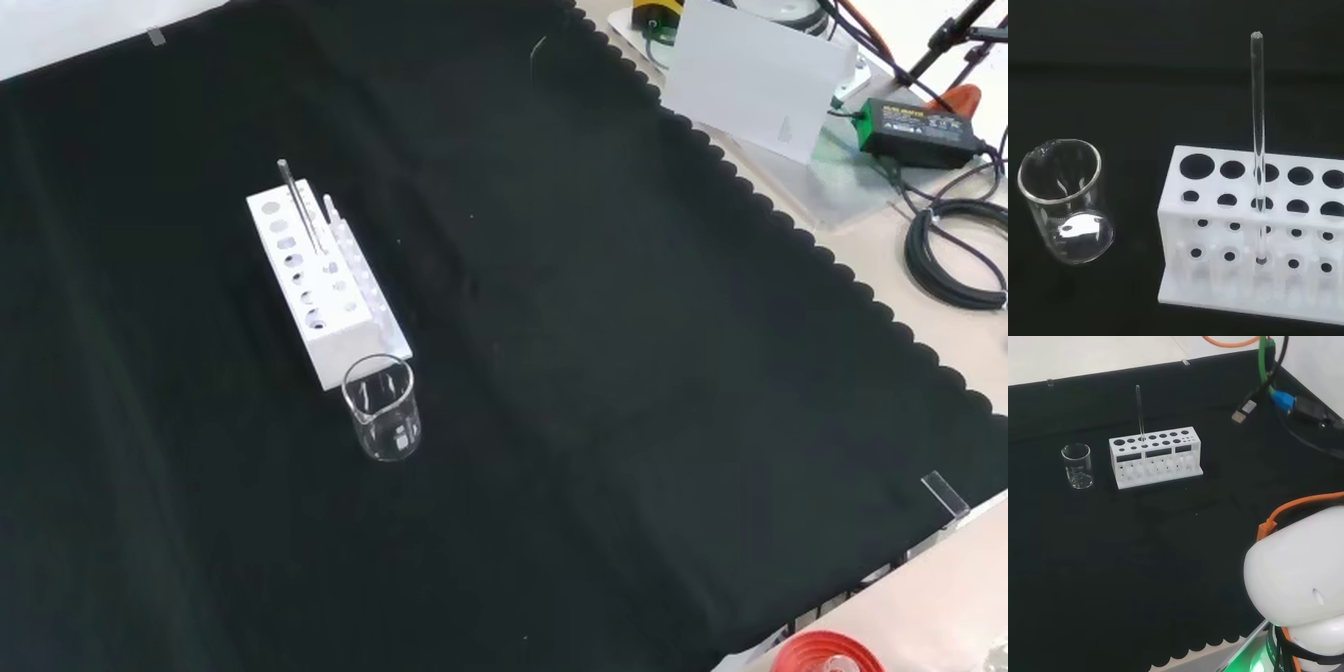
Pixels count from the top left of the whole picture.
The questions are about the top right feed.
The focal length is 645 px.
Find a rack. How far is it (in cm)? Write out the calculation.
Location: (1305, 262)
Endpoints: (1293, 318), (1314, 158)
Span in the image = √((1314 - 1293)² + (318 - 158)²) = 161 px
Real span ≈ 13.2 cm
Depth = focal length × real span / span in the image = 645 × 13.2 / 161 = 52.9 cm
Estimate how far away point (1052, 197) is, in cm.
57.6
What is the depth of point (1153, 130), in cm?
69.5
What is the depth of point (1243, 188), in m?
0.527
